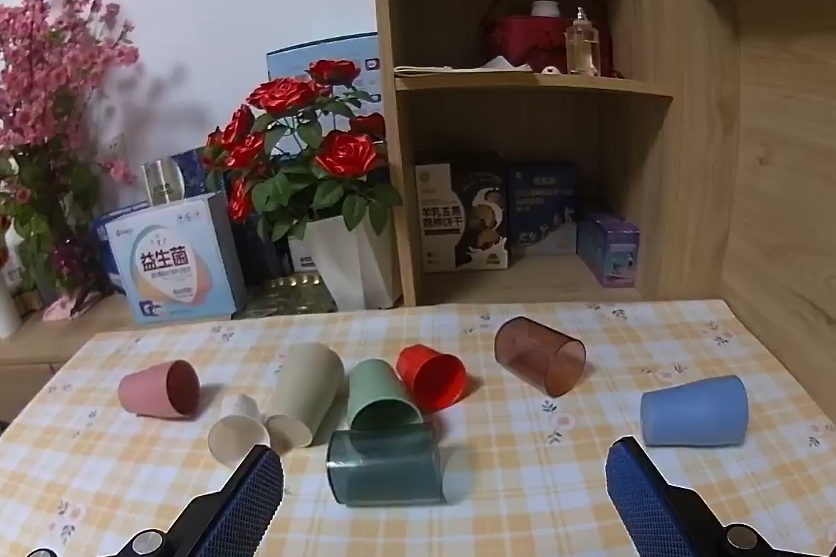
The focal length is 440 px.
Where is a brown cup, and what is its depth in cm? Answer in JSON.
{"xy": [544, 357], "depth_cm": 46.3}
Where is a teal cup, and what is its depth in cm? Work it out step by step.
Position in the image: (382, 402)
Edges: (348, 398), (406, 390)
Size in the image = sqrt((406 - 348)^2 + (398 - 390)^2) = 59 px
True size: about 5.7 cm
Depth = focal length * true size / size in the image = 440 * 5.7 / 59 = 42.5 cm
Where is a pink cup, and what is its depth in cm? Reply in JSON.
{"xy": [164, 389], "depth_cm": 44.4}
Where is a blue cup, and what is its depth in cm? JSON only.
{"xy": [706, 412], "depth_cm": 36.3}
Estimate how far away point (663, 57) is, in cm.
50.9
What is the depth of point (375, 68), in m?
0.74
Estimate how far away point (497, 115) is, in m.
0.85
